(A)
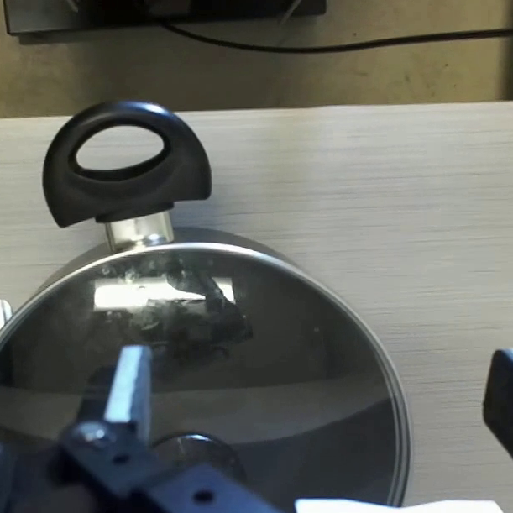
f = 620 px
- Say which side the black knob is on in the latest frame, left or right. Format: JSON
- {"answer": "left"}
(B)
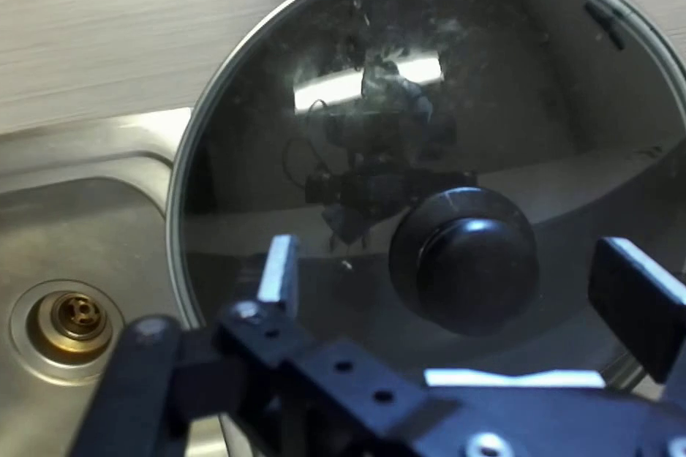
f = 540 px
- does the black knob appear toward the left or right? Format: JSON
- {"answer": "right"}
